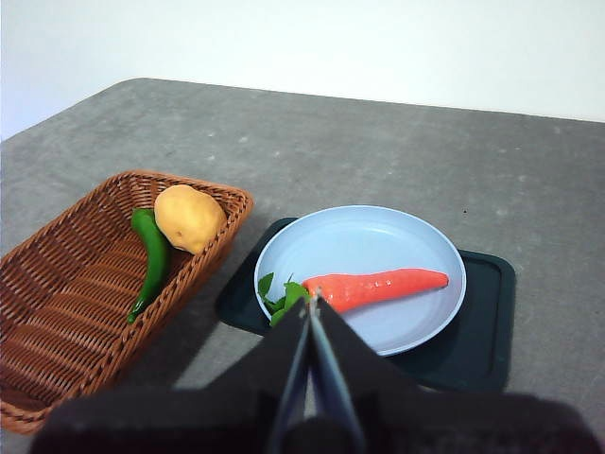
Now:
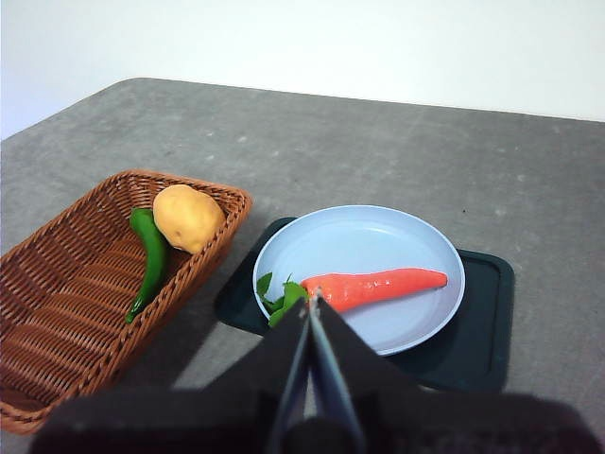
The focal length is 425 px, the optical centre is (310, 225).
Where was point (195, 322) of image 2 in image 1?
[196, 322]
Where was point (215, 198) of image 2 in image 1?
[216, 198]
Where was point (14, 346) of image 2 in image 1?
[16, 346]
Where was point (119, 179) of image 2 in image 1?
[120, 179]
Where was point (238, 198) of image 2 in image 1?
[239, 198]
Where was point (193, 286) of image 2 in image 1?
[194, 286]
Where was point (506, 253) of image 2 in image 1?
[506, 254]
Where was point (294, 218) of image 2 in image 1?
[295, 218]
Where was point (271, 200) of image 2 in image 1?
[272, 200]
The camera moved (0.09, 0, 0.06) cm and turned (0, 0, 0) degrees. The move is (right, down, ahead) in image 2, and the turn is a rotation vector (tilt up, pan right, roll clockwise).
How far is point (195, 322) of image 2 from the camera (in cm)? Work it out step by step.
Same point in image 1: (196, 322)
Lens distortion: small
Without the rotation = (196, 322) rotated by (0, 0, 0) degrees = (196, 322)
Disparity in x = 196 - 195 = 1 px, too small to triangulate
Depth ≈ 40.7 cm
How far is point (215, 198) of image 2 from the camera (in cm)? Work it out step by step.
Same point in image 1: (216, 198)
Lens distortion: small
Without the rotation = (216, 198) rotated by (0, 0, 0) degrees = (216, 198)
Disparity in x = 216 - 215 = 1 px, too small to triangulate
Depth ≈ 47.4 cm
